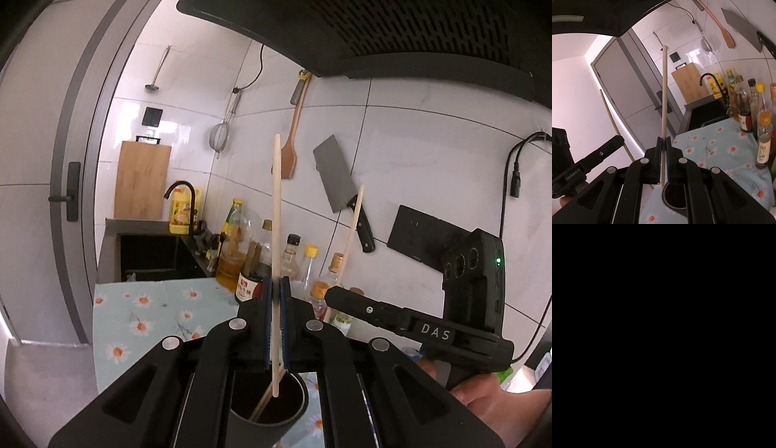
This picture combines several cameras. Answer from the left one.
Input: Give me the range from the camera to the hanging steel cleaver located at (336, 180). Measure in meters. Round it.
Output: 0.48 meters
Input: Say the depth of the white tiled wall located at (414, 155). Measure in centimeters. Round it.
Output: 34 centimeters
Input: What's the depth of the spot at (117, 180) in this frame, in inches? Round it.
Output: 29 inches
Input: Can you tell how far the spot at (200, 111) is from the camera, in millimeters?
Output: 882 millimeters
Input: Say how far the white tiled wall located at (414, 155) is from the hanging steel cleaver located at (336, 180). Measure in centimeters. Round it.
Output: 19 centimeters
